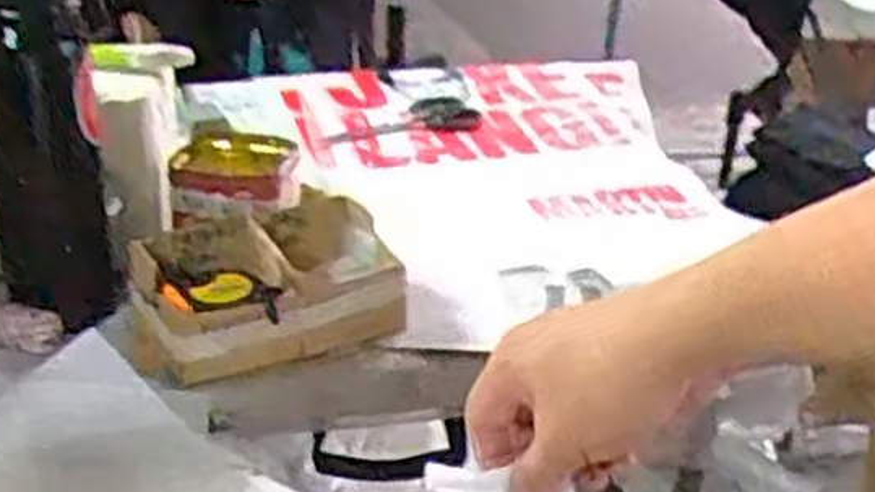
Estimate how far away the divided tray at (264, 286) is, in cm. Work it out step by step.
Opposite edges: (124, 321), (393, 253)
Actual size ≈ 19.9 cm
Size in the image = √((393 − 124)² + (321 − 253)²) = 277 px
Focal length ≈ 1200 px
Distance from the camera = focal length × actual size / size in the image = 1200 × 19.9 / 277 = 86.2 cm
